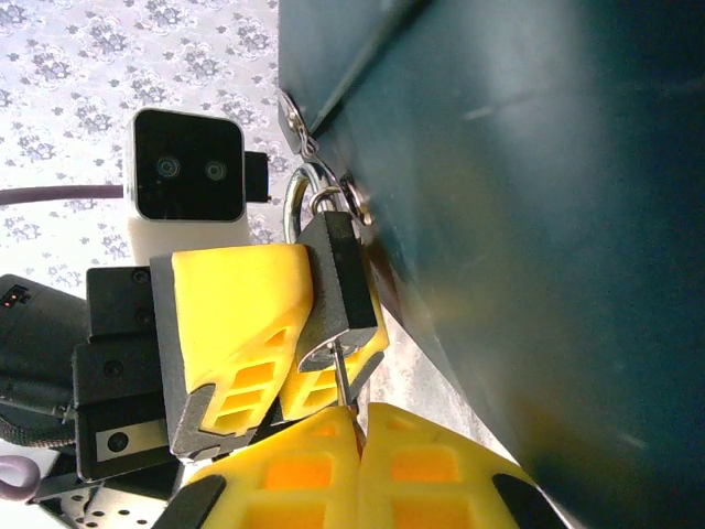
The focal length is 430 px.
Q: For the spot at 335,422 and the spot at 445,387, which is farther from the camera?
A: The spot at 445,387
Q: Looking at this photo, what's the depth of the key located at 343,379? Report lengths in centimeters.
A: 10.2 cm
Q: Quick one: depth of the padlock located at 337,289? Report lengths in centimeters.
A: 8.8 cm
Q: Camera-to-spot at 77,211 range? Report lengths in centimeters.
A: 62.0 cm
Q: Looking at this photo, is the spot at 368,494 farther from the camera than the spot at 22,117? Answer yes or no.
A: No
Q: What's the camera-distance offset of the spot at 169,320 beyond the spot at 499,463? Report lengths in centimeters.
A: 4.1 cm
Q: Between the spot at 77,211 and the key located at 343,379, how far is it? Report lengths in centimeters.
A: 66.3 cm
